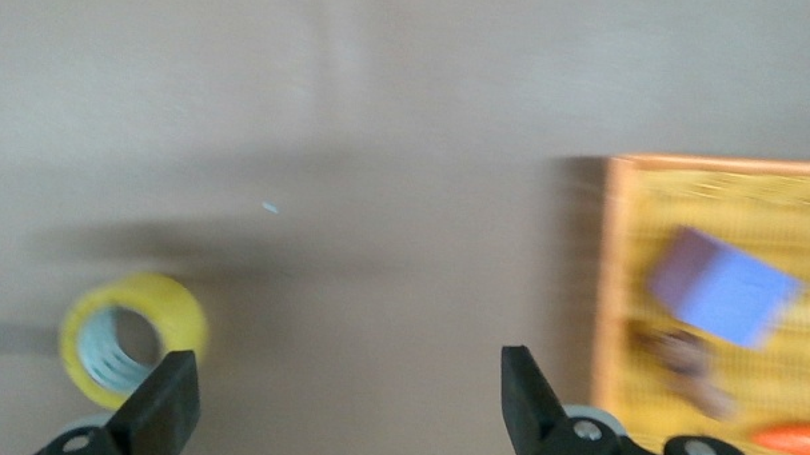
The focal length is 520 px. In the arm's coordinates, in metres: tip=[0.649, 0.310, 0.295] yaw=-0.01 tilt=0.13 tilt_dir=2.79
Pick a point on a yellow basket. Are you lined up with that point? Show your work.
Yellow basket: pixel (751, 204)
Going straight down, the gripper lands at: (411, 211)
Gap right in the picture ≈ 0.276 m
Gap up in the picture ≈ 0.007 m
Picture right, in the arm's axes = (cos(yaw), sin(yaw)) = (cos(-0.01), sin(-0.01)) = (1.000, -0.010)
Picture up, in the arm's axes = (-sin(yaw), cos(yaw)) = (0.010, 1.000)
Move = gap right × picture right + gap up × picture up = 0.276 × (1.000, -0.010) + 0.007 × (0.010, 1.000) = (0.276, 0.004) m
Goal = tip + move = (0.649, 0.310) + (0.276, 0.004) = (0.925, 0.314) m
Length of the move = √(0.276² + 0.004²) = 0.276 m
Lined up (within 0.02 m)? 0.276 ≥ 0.02, so no
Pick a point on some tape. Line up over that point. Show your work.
Tape: pixel (106, 372)
Going straight down, the gripper lands at: (411, 211)
Gap right in the picture ≈ -0.255 m
Gap up in the picture ≈ -0.130 m
Picture right, in the arm's axes = (cos(yaw), sin(yaw)) = (cos(-0.01), sin(-0.01)) = (1.000, -0.010)
Picture up, in the arm's axes = (-sin(yaw), cos(yaw)) = (0.010, 1.000)
Move = gap right × picture right + gap up × picture up = -0.255 × (1.000, -0.010) + (-0.130) × (0.010, 1.000) = (-0.256, -0.127) m
Goal = tip + move = (0.649, 0.310) + (-0.256, -0.127) = (0.393, 0.183) m
Length of the move = √((-0.256)² + (-0.127)²) = 0.286 m
Lined up to begin with (within 0.02 m)? 0.286 ≥ 0.02, so no
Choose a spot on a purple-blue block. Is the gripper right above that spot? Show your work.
Purple-blue block: pixel (713, 286)
Going straight down, the gripper lands at: (411, 211)
Gap right in the picture ≈ 0.220 m
Gap up in the picture ≈ -0.044 m
Picture right, in the arm's axes = (cos(yaw), sin(yaw)) = (cos(-0.01), sin(-0.01)) = (1.000, -0.010)
Picture up, in the arm's axes = (-sin(yaw), cos(yaw)) = (0.010, 1.000)
Move = gap right × picture right + gap up × picture up = 0.220 × (1.000, -0.010) + (-0.044) × (0.010, 1.000) = (0.220, -0.046) m
Goal = tip + move = (0.649, 0.310) + (0.220, -0.046) = (0.869, 0.264) m
Length of the move = √(0.220² + (-0.046)²) = 0.225 m
Lined up (within 0.02 m)? 0.225 ≥ 0.02, so no
